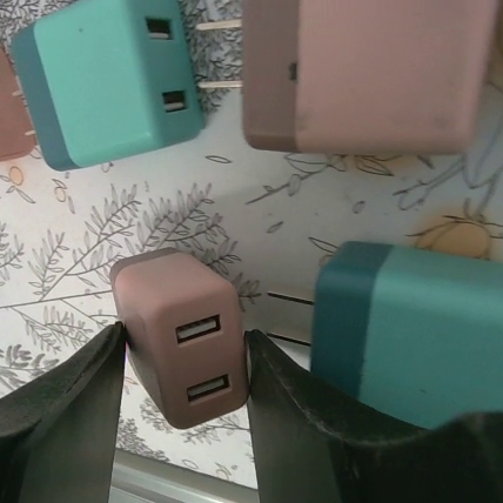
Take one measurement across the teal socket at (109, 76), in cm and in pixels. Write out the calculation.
Physical size ≈ 4.9 cm
Endpoints: (26, 98), (188, 57)
Size in pixels = √((188 - 26)² + (98 - 57)²) = 167 px
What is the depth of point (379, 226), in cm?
12.0
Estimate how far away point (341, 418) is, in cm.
7.7
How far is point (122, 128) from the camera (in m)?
0.121
